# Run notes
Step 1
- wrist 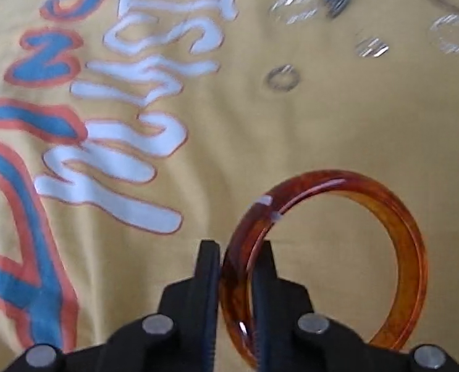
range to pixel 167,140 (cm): 23.1
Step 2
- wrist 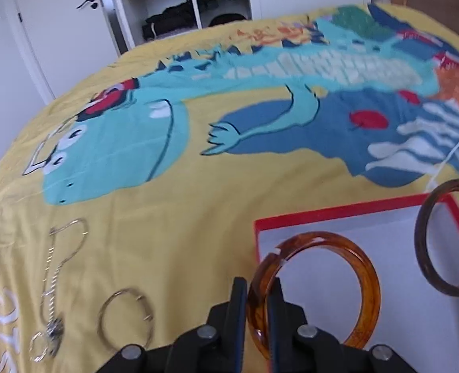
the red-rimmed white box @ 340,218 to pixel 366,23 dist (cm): 81.2
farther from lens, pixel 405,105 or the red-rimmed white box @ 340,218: pixel 405,105
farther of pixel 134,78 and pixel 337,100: pixel 134,78
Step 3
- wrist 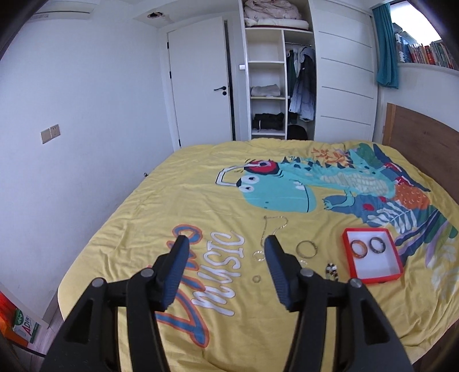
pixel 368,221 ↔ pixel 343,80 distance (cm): 144.1
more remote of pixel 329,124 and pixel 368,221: pixel 329,124
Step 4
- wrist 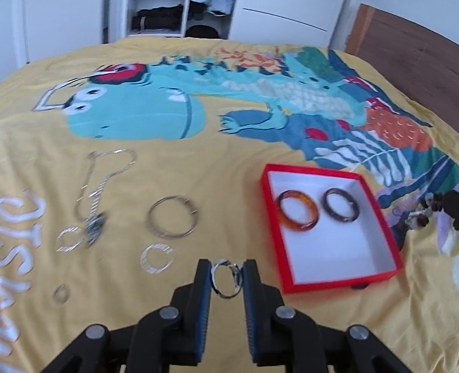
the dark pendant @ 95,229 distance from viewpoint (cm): 29.4
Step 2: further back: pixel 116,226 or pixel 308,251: pixel 116,226
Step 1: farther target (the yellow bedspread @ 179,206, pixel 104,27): pixel 104,27
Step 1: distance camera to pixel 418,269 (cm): 11.9
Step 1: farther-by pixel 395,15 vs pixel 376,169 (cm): 5.8
